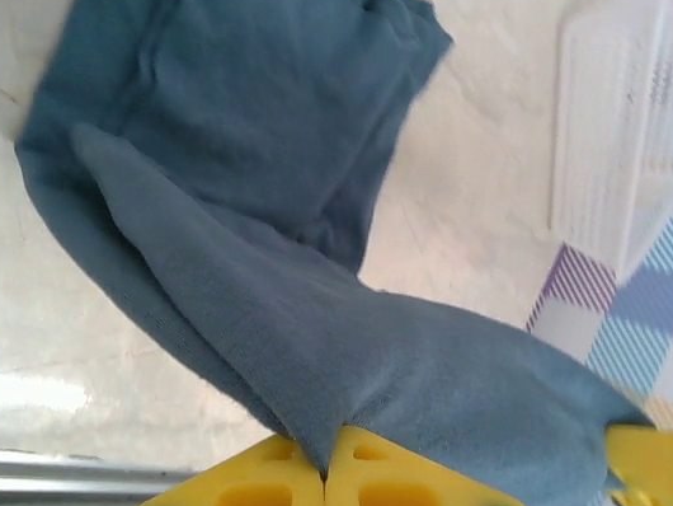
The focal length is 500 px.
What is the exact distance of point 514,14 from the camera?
1.533ft

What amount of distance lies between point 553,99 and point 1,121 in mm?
551

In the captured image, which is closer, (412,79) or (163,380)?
(163,380)

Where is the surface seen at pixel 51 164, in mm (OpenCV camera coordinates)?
(-123, -38, 211)

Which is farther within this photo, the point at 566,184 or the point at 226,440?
the point at 566,184

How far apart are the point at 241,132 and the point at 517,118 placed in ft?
1.15

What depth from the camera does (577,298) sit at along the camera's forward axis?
2.575ft

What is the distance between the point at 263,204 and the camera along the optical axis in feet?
0.97

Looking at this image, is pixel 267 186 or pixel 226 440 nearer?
pixel 267 186

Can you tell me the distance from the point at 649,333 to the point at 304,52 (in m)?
0.66

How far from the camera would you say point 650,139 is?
747 mm

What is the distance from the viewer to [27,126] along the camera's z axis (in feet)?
0.68

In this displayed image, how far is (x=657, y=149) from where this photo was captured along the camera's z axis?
0.75m

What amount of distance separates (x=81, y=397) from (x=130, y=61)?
0.17 meters

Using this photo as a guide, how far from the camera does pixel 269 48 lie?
0.28 metres

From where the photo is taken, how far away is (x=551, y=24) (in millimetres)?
525

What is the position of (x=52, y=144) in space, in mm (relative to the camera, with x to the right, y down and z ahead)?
(-124, -47, 213)

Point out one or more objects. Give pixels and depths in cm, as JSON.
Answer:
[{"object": "t-shirt", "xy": [250, 127], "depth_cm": 28.7}, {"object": "basket", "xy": [619, 115], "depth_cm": 52.4}]
